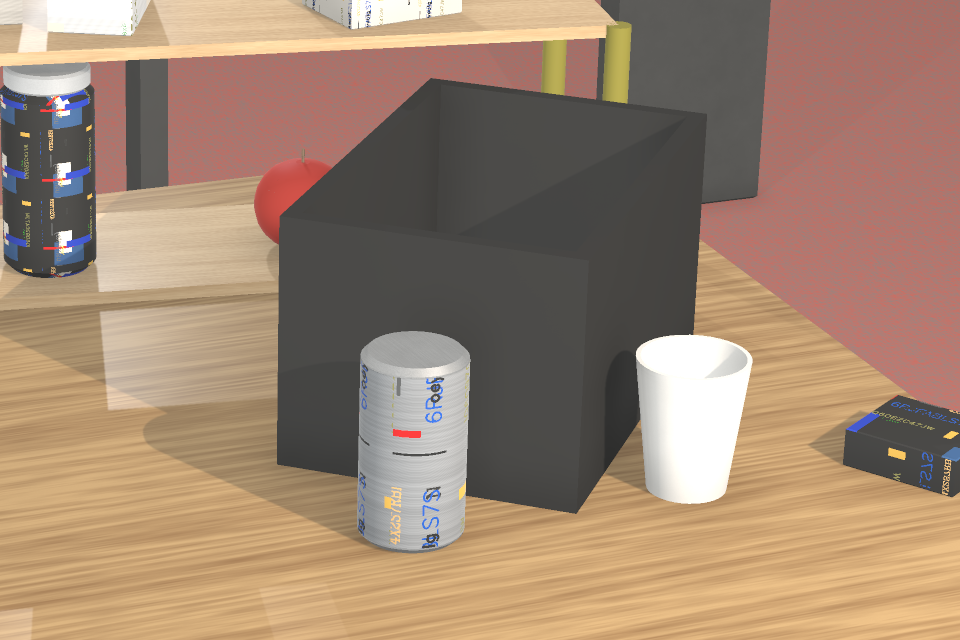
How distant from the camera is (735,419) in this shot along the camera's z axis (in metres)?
2.051

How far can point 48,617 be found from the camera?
1894mm

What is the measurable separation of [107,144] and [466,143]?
2.899 meters

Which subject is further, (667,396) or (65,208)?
(65,208)

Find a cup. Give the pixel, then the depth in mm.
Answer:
(690, 414), 2033 mm

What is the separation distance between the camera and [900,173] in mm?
5132

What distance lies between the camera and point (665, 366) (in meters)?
2.087

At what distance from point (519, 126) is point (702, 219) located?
2648 mm

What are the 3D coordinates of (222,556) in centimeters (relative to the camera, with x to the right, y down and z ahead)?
(-15.5, 14.3, 197.5)

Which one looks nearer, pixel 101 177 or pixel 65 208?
pixel 65 208

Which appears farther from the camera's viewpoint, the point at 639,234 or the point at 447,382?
the point at 639,234

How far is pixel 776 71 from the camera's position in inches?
220.33

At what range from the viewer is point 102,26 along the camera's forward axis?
2.297 m

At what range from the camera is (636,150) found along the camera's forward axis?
2261 millimetres

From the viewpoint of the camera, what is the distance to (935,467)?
6.844 feet

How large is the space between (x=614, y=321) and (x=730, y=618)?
0.237 meters

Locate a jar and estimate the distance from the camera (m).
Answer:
(48, 168), 2.322 m

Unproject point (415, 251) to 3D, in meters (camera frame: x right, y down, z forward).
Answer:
(-0.040, -0.042, 2.015)

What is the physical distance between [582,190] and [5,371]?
41.8 centimetres
